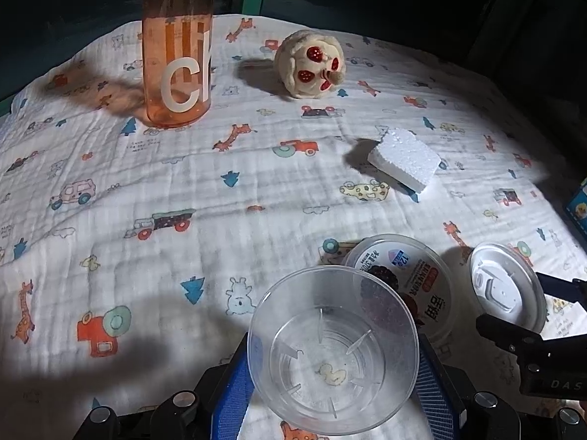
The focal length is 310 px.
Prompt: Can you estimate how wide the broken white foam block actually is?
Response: about 59 mm

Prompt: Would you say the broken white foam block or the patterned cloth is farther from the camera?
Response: the broken white foam block

